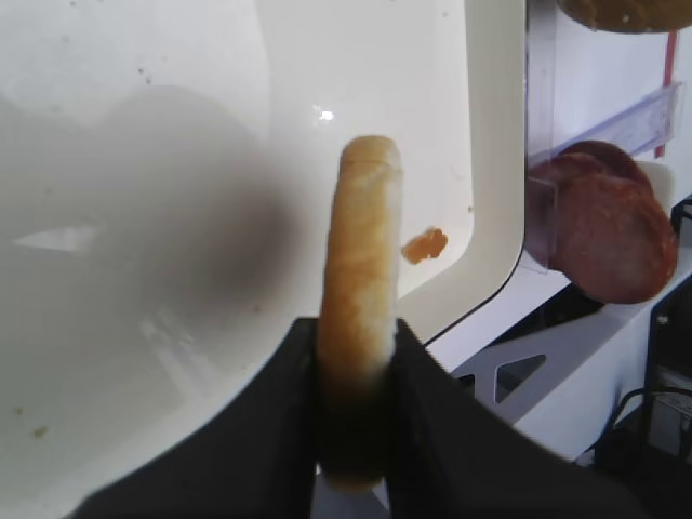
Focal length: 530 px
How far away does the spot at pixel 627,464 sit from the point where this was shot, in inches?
I'd estimate 18.1in.
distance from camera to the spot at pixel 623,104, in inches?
12.9in.
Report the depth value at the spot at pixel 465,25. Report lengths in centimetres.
Roughly 22.5cm from the viewpoint.
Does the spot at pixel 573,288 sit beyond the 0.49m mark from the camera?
No.
